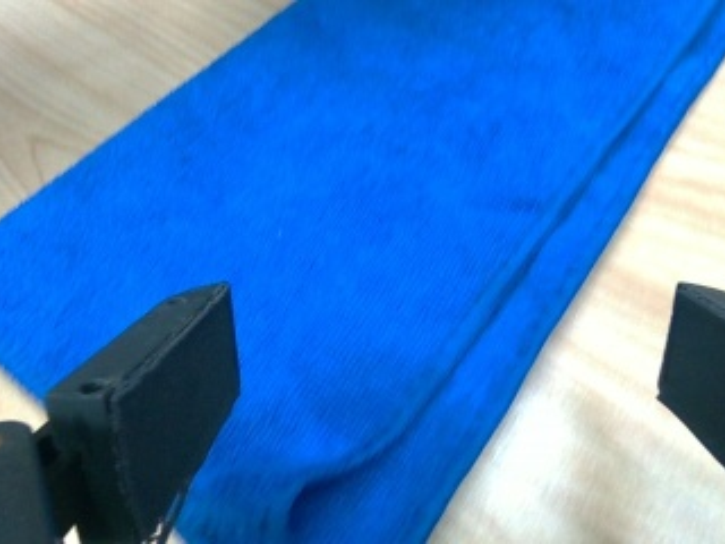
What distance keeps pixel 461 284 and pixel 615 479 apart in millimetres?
62

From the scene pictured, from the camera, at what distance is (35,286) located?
0.529 ft

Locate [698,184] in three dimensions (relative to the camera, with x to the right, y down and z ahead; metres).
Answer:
(0.107, -0.028, 0.147)

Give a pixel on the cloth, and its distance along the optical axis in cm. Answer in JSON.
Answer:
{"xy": [381, 227], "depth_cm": 15.4}

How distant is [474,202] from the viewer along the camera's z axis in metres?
0.153

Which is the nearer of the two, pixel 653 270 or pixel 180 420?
pixel 180 420

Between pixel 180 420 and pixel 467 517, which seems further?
pixel 467 517

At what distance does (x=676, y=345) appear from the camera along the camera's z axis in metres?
0.085

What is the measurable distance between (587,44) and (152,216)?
17.2 cm

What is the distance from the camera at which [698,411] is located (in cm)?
8.0

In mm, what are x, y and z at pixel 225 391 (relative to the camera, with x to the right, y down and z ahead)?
(-25, 22, 92)

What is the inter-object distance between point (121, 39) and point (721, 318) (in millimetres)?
252

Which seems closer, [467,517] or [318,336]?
[467,517]

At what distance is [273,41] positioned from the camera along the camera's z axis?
0.687ft

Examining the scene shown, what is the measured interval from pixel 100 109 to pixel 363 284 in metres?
0.138

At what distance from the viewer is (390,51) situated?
19.5cm

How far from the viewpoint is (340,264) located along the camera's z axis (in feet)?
0.491

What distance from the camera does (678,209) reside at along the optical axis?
0.470 feet
